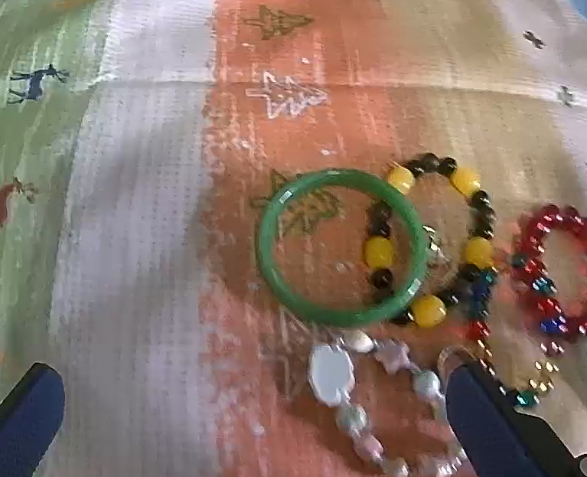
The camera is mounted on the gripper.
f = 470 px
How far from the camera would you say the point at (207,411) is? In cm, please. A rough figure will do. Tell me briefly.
The depth of the point at (207,411) is 17 cm.

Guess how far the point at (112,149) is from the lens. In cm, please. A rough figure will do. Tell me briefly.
Relative to the camera, the point at (112,149) sits at a depth of 22 cm.

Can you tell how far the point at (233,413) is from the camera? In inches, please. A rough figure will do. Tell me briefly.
The distance from the camera to the point at (233,413) is 7 in.

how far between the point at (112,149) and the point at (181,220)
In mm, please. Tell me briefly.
distance from the point at (112,149) to the point at (181,220) is roughly 54 mm

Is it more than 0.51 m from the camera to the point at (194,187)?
no

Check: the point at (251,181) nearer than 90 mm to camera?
no

